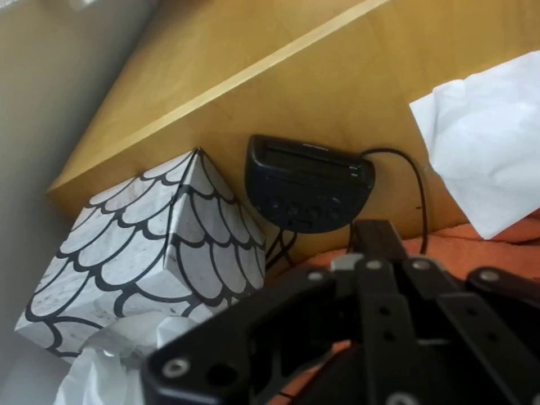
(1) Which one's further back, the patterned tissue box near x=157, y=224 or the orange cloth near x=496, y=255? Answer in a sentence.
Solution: The orange cloth is further away.
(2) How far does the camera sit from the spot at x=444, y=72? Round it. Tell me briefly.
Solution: Roughly 29cm from the viewpoint.
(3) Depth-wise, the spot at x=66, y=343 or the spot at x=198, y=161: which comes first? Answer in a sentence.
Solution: The spot at x=66, y=343 is nearer the lens.
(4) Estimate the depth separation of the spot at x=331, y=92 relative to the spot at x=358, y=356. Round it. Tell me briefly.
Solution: 21cm behind.
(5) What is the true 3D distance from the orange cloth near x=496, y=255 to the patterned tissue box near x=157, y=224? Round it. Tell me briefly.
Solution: roughly 28cm
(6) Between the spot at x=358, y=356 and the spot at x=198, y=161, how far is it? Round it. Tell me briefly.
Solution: About 25cm.
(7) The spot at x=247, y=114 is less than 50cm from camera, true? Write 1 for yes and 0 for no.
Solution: 1
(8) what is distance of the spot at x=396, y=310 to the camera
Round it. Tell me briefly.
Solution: Roughly 10cm from the viewpoint.
